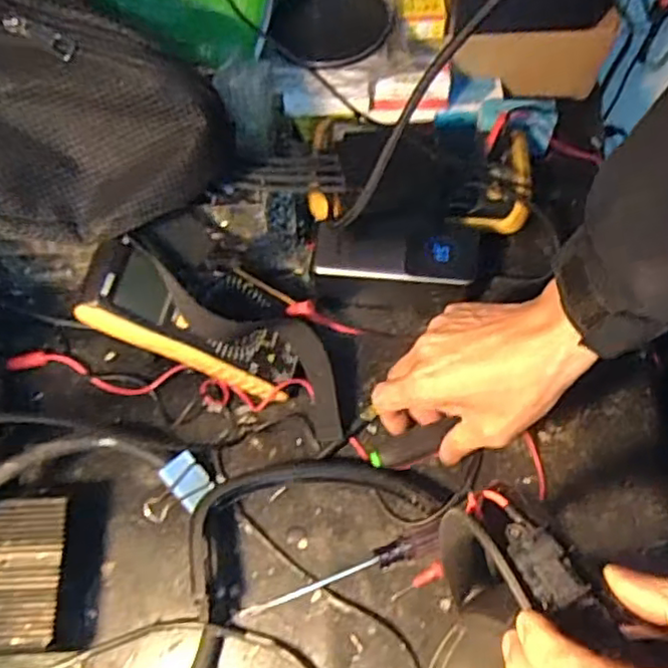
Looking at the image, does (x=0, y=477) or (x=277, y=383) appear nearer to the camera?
(x=0, y=477)

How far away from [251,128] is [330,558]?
0.327 meters

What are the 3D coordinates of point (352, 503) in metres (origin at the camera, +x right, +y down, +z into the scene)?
(0.014, 0.128, 0.474)

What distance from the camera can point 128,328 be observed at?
0.440m

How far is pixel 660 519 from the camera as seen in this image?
18.02 inches

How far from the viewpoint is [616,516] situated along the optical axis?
0.462 metres

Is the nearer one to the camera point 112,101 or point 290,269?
point 112,101

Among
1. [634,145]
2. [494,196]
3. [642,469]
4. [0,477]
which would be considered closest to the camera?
[634,145]

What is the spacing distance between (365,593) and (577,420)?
0.689 feet

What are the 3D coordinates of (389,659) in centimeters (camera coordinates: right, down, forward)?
(3.8, 22.4, 42.4)

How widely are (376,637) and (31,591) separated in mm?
230

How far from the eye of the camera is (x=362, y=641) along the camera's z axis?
429 millimetres

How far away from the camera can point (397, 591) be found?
1.453 feet

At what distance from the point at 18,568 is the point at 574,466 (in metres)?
0.398

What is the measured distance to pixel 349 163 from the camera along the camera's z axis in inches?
19.46

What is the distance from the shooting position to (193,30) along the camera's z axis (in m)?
0.494

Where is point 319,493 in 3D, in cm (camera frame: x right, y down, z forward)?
(-1.1, 12.2, 48.0)

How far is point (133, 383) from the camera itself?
52.3 cm

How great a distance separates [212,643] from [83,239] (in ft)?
0.901

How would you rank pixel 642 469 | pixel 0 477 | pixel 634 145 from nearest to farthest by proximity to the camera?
1. pixel 634 145
2. pixel 0 477
3. pixel 642 469

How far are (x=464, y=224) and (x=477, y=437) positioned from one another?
211 mm

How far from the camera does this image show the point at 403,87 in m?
0.587

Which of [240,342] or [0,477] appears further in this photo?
[240,342]
